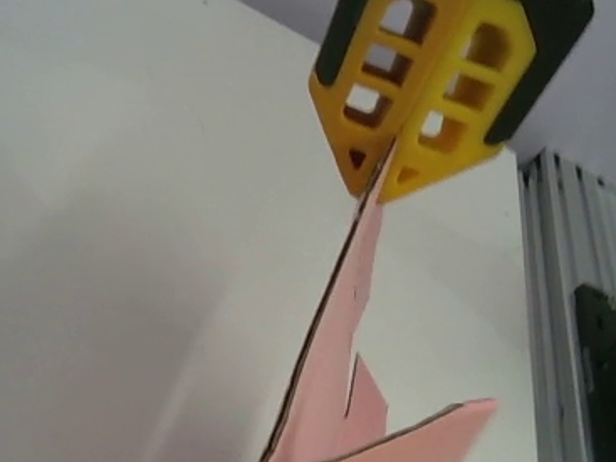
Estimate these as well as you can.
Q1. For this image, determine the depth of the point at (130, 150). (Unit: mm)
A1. 449 millimeters or so.

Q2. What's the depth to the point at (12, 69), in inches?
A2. 17.7 inches.

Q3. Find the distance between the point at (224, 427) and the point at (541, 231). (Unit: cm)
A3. That's roughly 41.5 centimeters.

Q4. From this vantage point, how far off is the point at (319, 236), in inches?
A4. I'd estimate 18.8 inches.

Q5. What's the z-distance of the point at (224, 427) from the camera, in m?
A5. The point at (224, 427) sits about 0.343 meters away.

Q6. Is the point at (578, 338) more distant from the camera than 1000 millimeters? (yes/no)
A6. no

